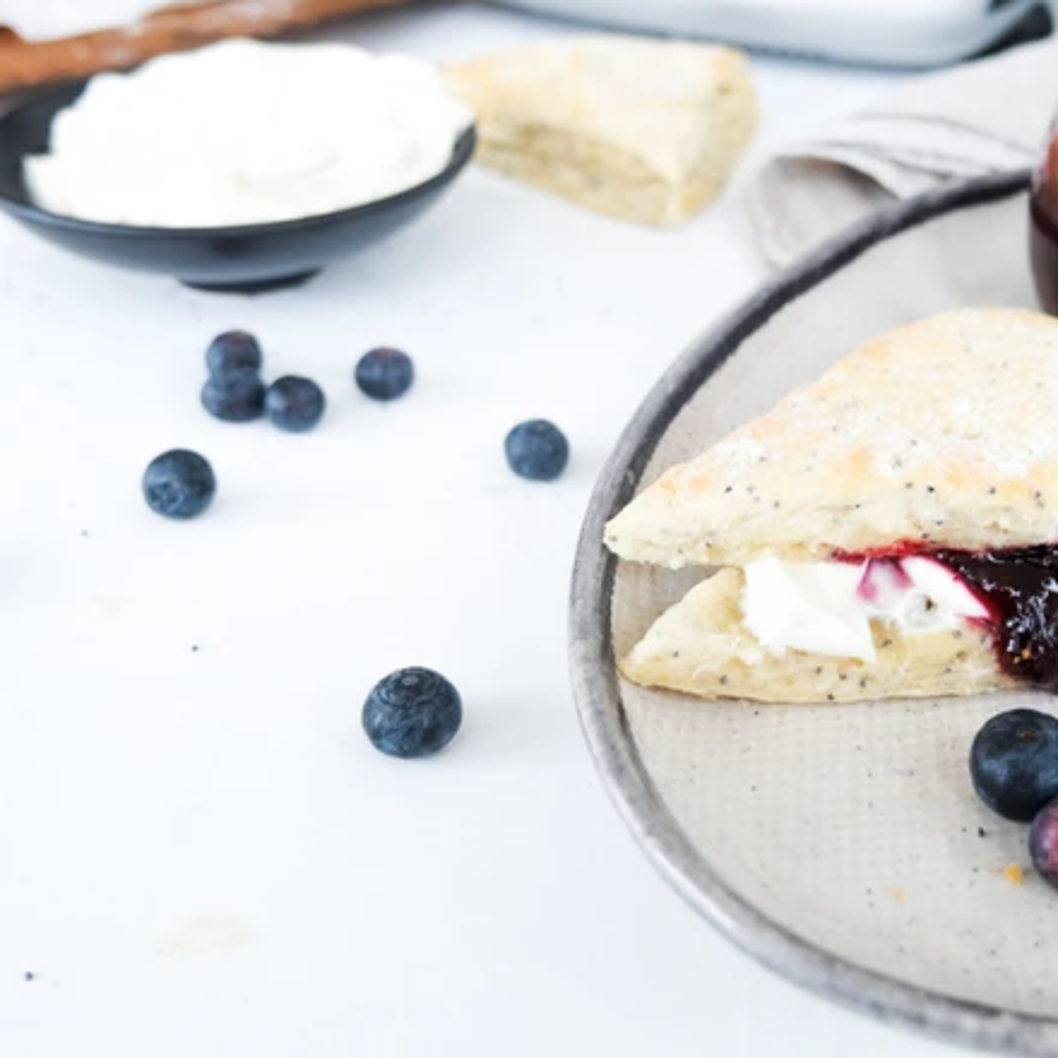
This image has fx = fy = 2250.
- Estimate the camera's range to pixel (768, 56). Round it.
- 67 cm.
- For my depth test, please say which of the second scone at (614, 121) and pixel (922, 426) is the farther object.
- The second scone at (614, 121).
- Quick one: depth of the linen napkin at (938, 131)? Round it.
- 56 cm.
